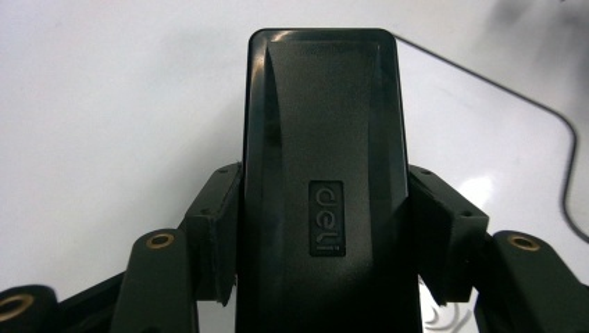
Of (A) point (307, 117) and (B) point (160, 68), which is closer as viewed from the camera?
(A) point (307, 117)

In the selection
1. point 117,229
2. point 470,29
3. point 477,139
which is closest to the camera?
point 117,229

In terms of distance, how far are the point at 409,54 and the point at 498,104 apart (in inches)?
2.79

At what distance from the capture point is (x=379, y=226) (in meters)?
0.077

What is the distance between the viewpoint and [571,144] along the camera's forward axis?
19.8 centimetres

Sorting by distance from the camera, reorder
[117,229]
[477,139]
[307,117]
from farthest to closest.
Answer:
[477,139] > [117,229] > [307,117]

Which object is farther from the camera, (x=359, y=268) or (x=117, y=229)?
(x=117, y=229)

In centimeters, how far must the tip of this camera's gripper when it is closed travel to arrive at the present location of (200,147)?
9.7

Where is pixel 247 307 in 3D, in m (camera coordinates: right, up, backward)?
(-0.011, -0.034, -0.072)

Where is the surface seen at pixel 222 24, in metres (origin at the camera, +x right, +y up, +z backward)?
(-0.055, 0.109, -0.230)

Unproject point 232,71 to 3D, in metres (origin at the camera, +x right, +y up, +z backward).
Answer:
(-0.043, 0.067, -0.210)

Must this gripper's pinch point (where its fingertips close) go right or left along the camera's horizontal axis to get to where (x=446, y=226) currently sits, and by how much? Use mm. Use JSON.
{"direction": "right", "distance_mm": 23}

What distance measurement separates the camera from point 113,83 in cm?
19.8

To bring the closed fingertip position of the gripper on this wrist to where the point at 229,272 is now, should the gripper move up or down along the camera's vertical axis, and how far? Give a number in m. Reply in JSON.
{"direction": "down", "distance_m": 0.018}

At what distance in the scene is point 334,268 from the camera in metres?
0.073

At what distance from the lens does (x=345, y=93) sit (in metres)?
0.087

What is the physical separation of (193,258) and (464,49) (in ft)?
0.845

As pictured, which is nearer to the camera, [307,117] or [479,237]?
[479,237]

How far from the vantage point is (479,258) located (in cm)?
6.4

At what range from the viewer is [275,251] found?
0.075 metres

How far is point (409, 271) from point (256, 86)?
0.065 meters

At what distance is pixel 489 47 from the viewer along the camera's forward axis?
239 mm

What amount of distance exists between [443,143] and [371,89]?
12.7cm

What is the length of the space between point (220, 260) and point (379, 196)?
0.140 ft

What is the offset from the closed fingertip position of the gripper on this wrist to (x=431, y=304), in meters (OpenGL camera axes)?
(0.058, -0.061, -0.035)

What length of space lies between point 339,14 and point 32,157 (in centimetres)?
23.3

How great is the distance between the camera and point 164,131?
0.607ft
